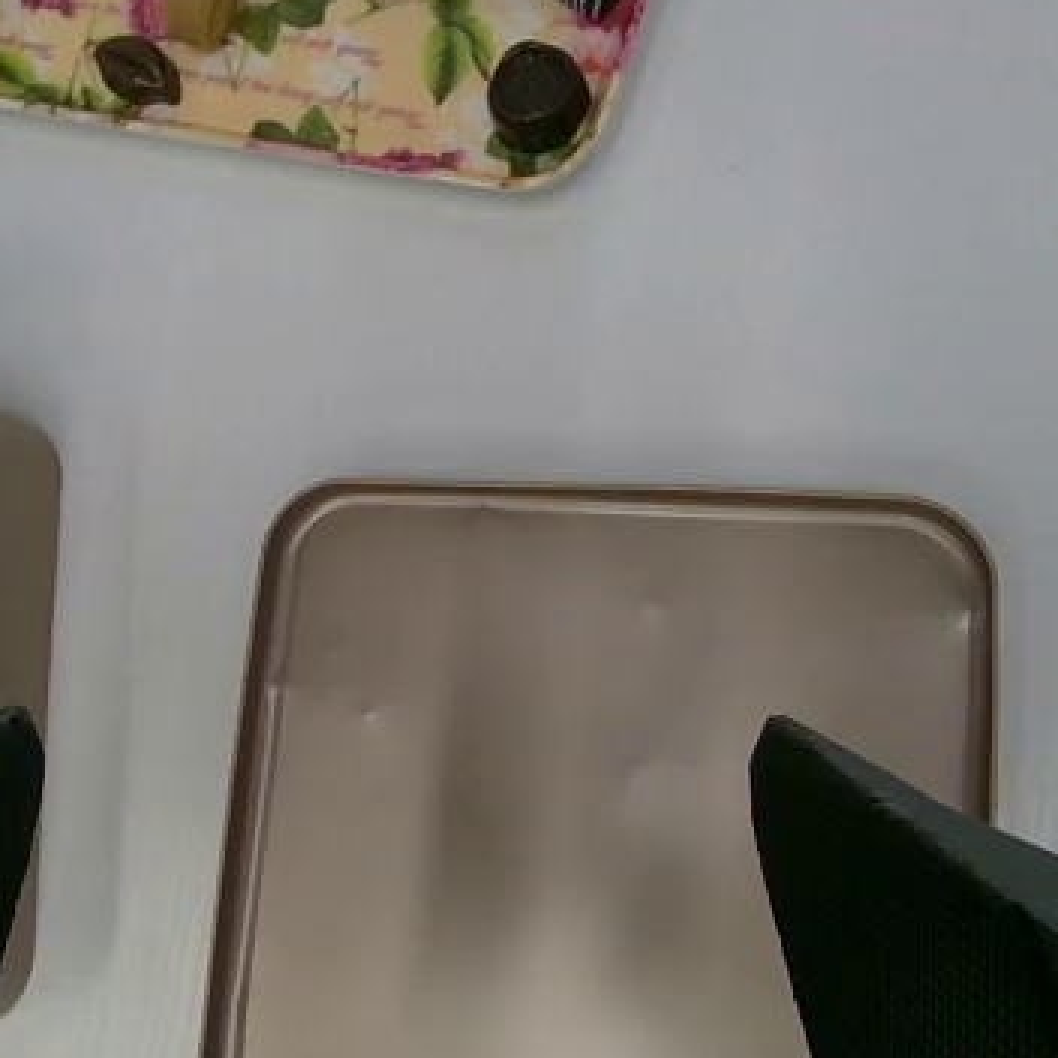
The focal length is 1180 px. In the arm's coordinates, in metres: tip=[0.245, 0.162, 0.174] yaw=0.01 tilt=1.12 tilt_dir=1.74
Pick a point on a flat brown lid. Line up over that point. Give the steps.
Flat brown lid: pixel (620, 882)
Spot straight below the gripper: (591, 812)
Error right in the image ≈ 0.007 m
Error up in the image ≈ -0.017 m
Image right, in the arm's axes = (cos(yaw), sin(yaw)) = (cos(0.01), sin(0.01)) = (1.000, 0.010)
Image up, in the arm's axes = (-sin(yaw), cos(yaw)) = (-0.010, 1.000)
Move = error right * image right + error up * image up = 0.007 * (1.000, 0.010) + (-0.017) * (-0.010, 1.000) = (0.007, -0.017) m
Goal = tip + move = (0.245, 0.162) + (0.007, -0.017) = (0.252, 0.145) m
Distance to move = sqrt(0.007^2 + (-0.017)^2) = 0.018 m
Already lined up (within 0.02 m)? 0.018 < 0.02, so yes
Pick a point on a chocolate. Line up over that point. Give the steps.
Chocolate: pixel (536, 94)
Spot straight below the gripper: (591, 812)
Error right in the image ≈ -0.006 m
Error up in the image ≈ 0.192 m
Image right, in the arm's axes = (cos(yaw), sin(yaw)) = (cos(0.01), sin(0.01)) = (1.000, 0.010)
Image up, in the arm's axes = (-sin(yaw), cos(yaw)) = (-0.010, 1.000)
Move = error right * image right + error up * image up = -0.006 * (1.000, 0.010) + 0.192 * (-0.010, 1.000) = (-0.008, 0.192) m
Goal = tip + move = (0.245, 0.162) + (-0.008, 0.192) = (0.237, 0.354) m
Distance to move = sqrt((-0.008)^2 + 0.192^2) = 0.192 m
Already lined up (within 0.02 m)? 0.192 >= 0.02, so no
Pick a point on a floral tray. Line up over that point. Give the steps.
Floral tray: pixel (290, 106)
Spot straight below the gripper: (591, 812)
Error right in the image ≈ -0.084 m
Error up in the image ≈ 0.211 m
Image right, in the arm's axes = (cos(yaw), sin(yaw)) = (cos(0.01), sin(0.01)) = (1.000, 0.010)
Image up, in the arm's axes = (-sin(yaw), cos(yaw)) = (-0.010, 1.000)
Move = error right * image right + error up * image up = -0.084 * (1.000, 0.010) + 0.211 * (-0.010, 1.000) = (-0.086, 0.210) m
Goal = tip + move = (0.245, 0.162) + (-0.086, 0.210) = (0.159, 0.372) m
Distance to move = sqrt((-0.086)^2 + 0.210^2) = 0.227 m
Already lined up (within 0.02 m)? 0.227 >= 0.02, so no
